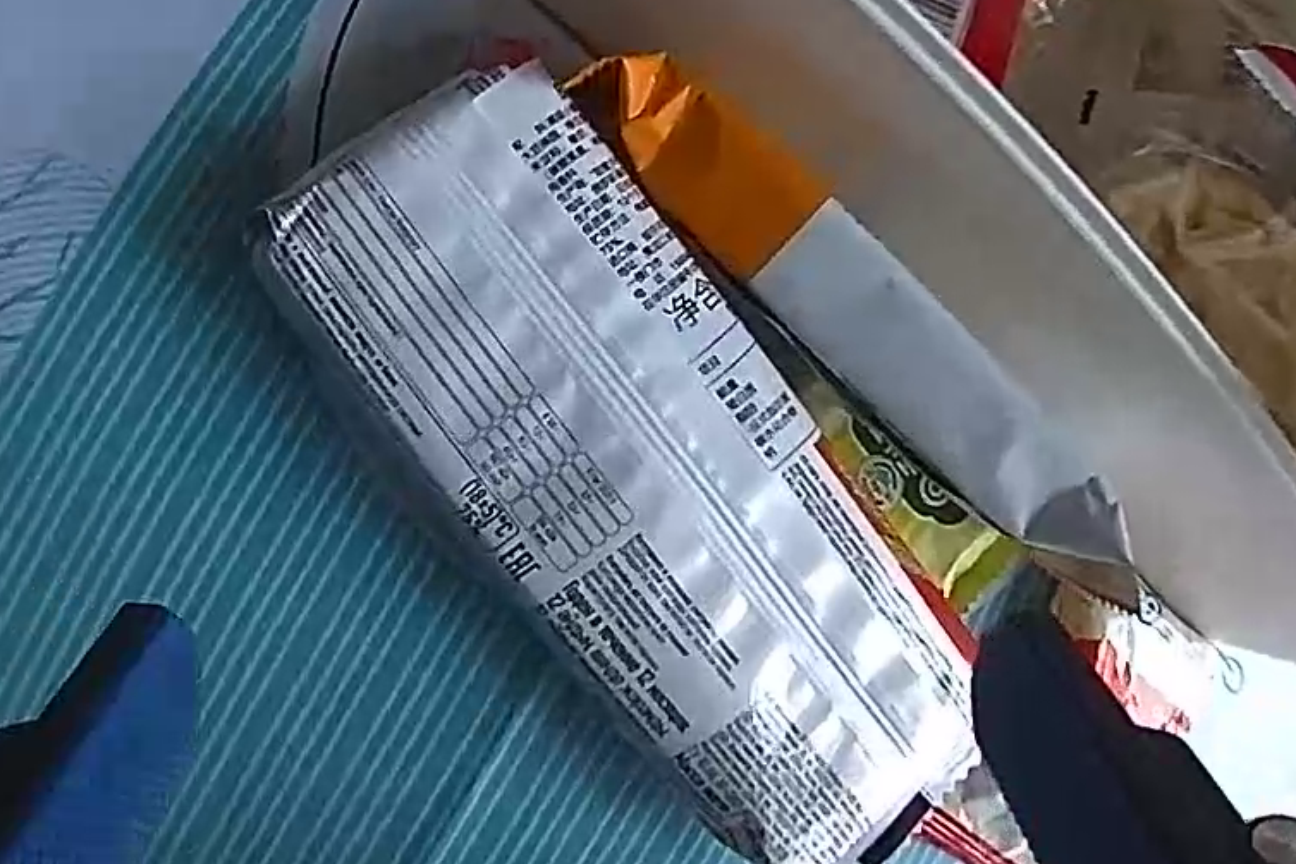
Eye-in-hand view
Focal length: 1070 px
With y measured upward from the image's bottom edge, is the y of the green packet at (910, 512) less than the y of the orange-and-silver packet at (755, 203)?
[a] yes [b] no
a

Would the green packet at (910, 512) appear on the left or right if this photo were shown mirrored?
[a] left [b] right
a

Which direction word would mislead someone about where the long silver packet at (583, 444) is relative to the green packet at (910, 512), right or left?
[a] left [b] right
b

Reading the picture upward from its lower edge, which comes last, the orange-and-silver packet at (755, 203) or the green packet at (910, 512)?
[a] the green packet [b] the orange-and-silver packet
b

